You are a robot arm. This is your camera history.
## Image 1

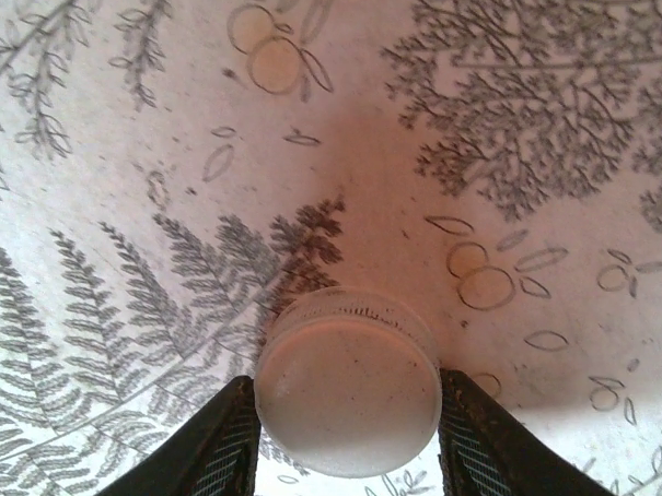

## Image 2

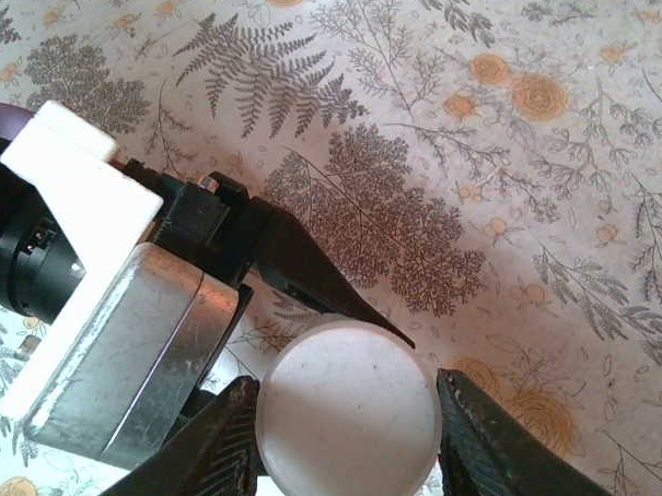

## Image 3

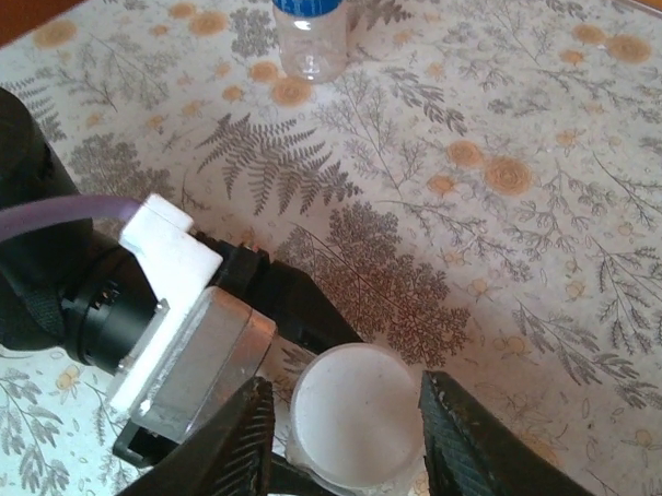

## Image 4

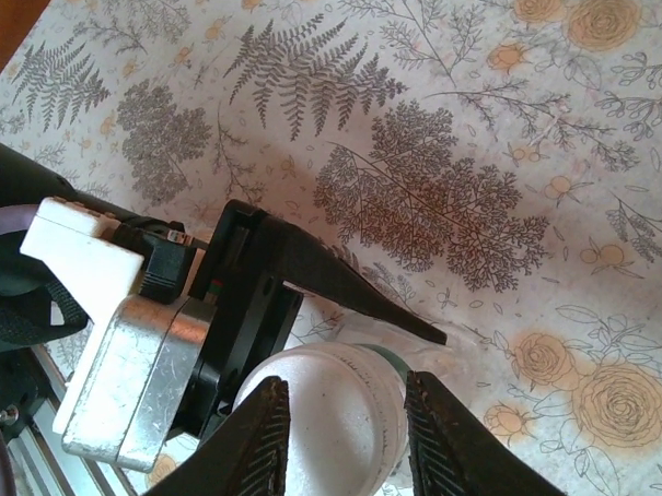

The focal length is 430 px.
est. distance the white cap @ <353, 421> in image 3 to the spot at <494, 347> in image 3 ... 19.9 centimetres
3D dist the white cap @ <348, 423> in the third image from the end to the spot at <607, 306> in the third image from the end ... 22.6 centimetres
